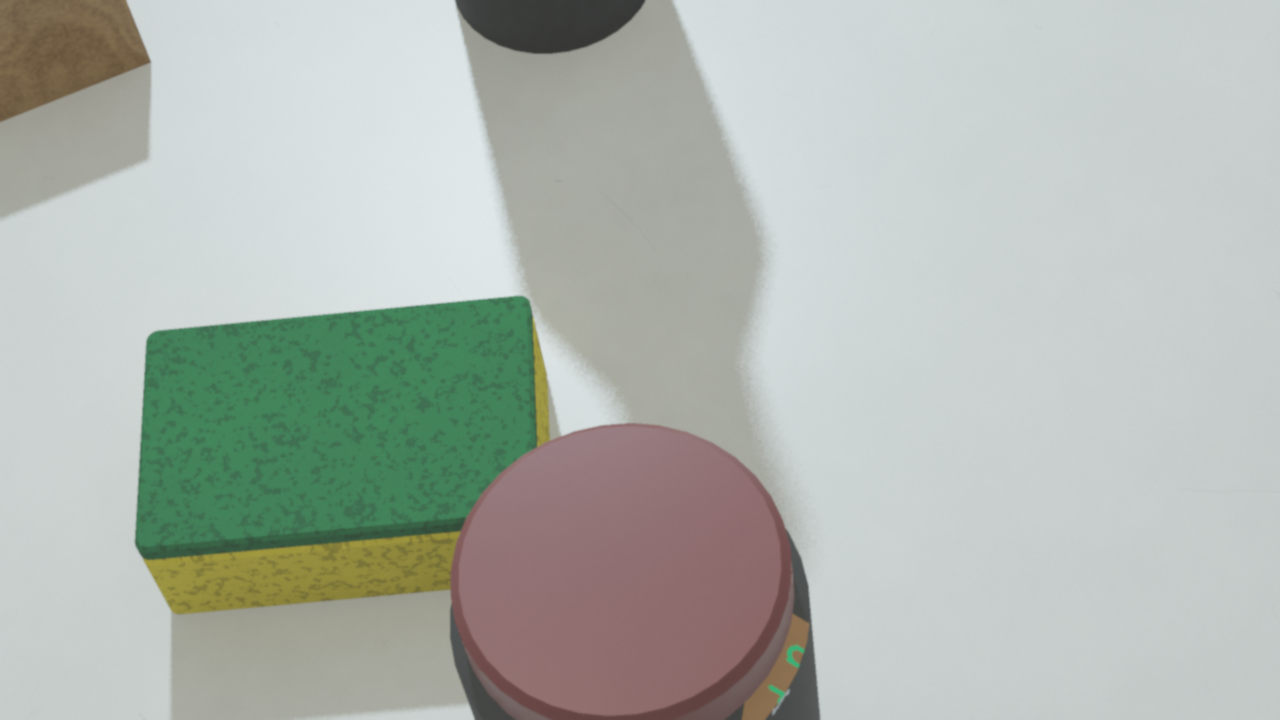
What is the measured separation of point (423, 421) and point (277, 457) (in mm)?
37

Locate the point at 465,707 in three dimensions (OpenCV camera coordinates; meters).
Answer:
(-0.043, 0.086, 0.645)

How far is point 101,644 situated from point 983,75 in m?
0.286

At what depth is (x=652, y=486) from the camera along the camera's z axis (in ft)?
1.740

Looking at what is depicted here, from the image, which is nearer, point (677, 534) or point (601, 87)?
point (677, 534)

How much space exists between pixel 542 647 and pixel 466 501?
12.4cm

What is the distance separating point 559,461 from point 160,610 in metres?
0.175

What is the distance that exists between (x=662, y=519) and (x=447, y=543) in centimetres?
12.5

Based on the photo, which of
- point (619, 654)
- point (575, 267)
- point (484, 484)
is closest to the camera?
point (619, 654)

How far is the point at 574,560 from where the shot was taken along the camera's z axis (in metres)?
0.523

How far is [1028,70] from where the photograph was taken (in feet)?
2.402

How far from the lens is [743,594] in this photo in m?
0.516

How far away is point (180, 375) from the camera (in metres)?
0.661

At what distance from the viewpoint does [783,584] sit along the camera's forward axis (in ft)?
1.696

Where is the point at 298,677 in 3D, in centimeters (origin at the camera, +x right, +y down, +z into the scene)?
(-8.5, 7.9, 65.4)

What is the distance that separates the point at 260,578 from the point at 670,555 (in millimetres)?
164

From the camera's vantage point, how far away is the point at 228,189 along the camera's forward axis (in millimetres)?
737

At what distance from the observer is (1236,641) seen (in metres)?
0.635

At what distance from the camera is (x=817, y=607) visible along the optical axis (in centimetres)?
65.1

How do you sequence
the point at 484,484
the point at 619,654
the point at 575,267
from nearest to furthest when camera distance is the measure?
the point at 619,654 < the point at 484,484 < the point at 575,267

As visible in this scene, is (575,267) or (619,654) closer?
(619,654)

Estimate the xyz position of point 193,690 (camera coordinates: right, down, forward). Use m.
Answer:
(-0.111, 0.083, 0.655)

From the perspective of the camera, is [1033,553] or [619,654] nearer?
[619,654]
